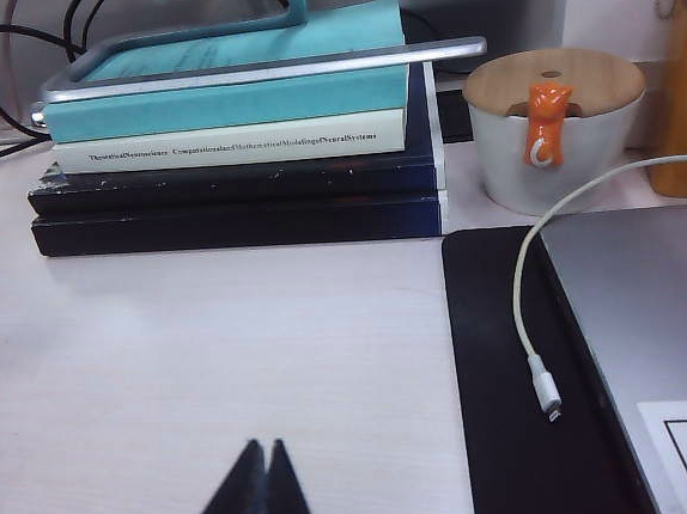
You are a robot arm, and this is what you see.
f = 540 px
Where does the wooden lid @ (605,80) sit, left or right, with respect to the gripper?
right

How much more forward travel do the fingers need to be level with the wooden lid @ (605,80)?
about 26.9 cm

